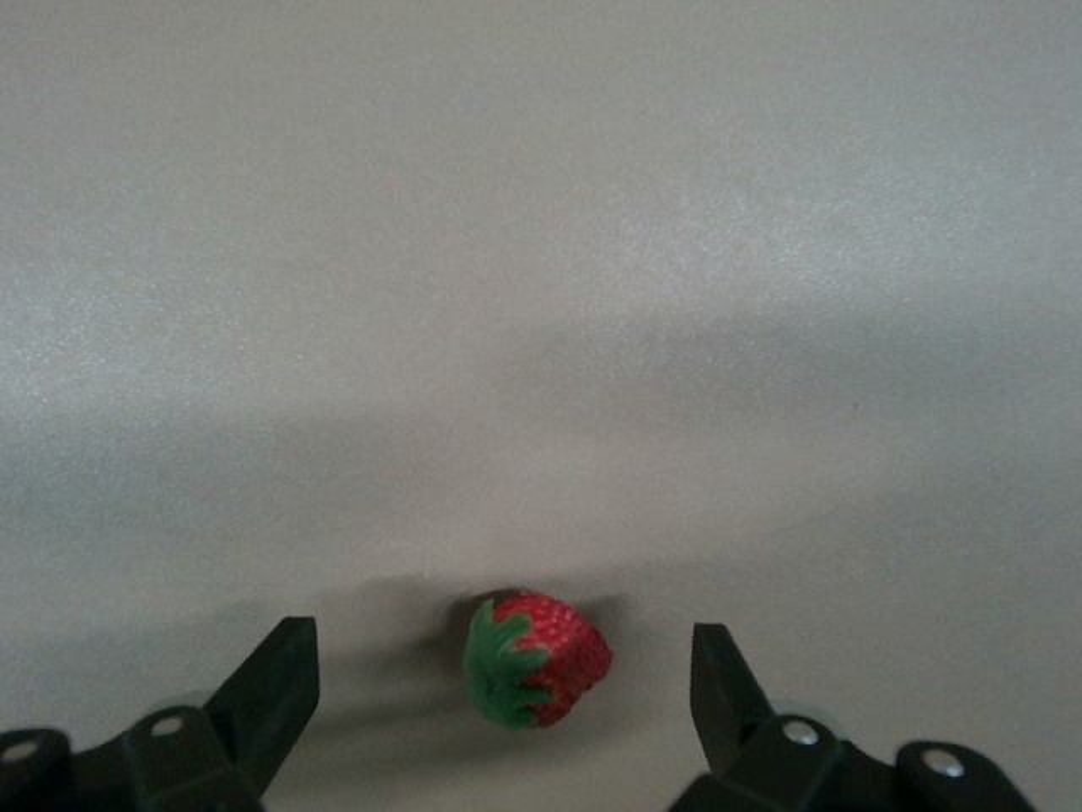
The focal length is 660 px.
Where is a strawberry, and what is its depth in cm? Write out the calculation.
Position in the image: (535, 658)
Opposite edges: (475, 707), (574, 608)
Apparent size = sqrt((574 - 475)**2 + (707 - 608)**2) = 140 px
Physical size ~ 3.3 cm
Depth = focal length * physical size / apparent size = 660 * 3.3 / 140 = 15.6 cm
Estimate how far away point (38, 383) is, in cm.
15.7
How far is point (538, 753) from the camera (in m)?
0.177
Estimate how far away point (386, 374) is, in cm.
16.5
